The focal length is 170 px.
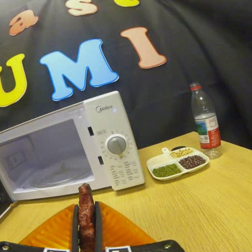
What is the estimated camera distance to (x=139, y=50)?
2.649 feet

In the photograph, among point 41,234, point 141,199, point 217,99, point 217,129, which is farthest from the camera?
point 217,99

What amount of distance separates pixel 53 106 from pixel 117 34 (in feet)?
1.89

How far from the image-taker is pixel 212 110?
398 millimetres

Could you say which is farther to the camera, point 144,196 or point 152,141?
point 152,141

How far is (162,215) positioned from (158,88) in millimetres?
691

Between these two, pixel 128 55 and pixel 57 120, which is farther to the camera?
pixel 128 55

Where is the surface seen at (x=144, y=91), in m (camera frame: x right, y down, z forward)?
(0.096, -0.192, 0.804)

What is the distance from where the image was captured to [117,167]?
34.8 cm

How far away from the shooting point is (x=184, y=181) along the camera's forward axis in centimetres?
33.9

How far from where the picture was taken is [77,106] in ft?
1.11

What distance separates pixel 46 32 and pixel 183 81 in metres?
0.84

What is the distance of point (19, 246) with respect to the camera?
0.05m

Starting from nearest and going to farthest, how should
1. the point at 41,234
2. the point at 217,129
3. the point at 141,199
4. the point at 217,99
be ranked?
the point at 41,234 < the point at 141,199 < the point at 217,129 < the point at 217,99

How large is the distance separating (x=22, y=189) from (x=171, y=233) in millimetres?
418

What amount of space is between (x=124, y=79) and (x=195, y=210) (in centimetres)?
71.7

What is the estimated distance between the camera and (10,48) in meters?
0.75

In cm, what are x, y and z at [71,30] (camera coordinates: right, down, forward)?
(-26.9, -63.8, 78.1)

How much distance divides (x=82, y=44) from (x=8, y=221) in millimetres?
939

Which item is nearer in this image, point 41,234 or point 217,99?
point 41,234

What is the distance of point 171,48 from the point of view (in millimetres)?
804

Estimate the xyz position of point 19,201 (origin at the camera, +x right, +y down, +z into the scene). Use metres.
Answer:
(-0.315, 0.266, 0.386)

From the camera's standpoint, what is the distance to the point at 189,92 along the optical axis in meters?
0.81
